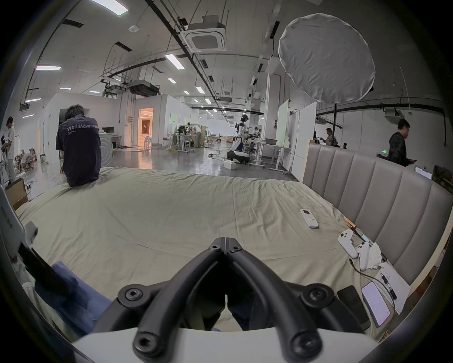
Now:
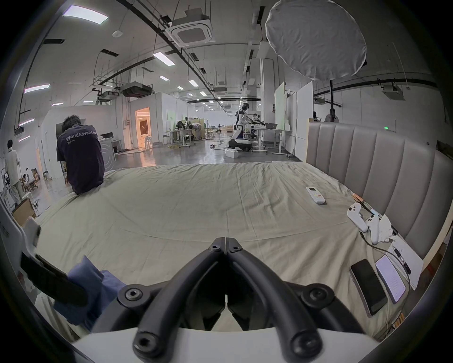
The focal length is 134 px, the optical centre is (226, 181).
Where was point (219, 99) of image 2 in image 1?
[222, 109]
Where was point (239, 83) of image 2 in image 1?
[244, 95]
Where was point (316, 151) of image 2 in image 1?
[313, 173]
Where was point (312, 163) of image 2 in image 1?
[308, 185]
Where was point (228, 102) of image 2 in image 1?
[232, 112]
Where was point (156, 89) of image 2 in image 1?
[162, 91]
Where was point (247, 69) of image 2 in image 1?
[254, 83]
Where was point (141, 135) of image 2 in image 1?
[141, 134]
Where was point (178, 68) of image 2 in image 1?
[187, 73]
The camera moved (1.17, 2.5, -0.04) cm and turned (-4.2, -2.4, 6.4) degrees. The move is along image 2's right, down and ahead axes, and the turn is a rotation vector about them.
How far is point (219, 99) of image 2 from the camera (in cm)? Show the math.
In image 1: (222, 109)
Lens distortion: too large to triangulate
Depth by eye ≈ 620.1 cm
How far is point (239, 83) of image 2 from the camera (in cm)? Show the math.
In image 1: (244, 95)
Lens distortion: too large to triangulate
Depth by eye ≈ 600.5 cm
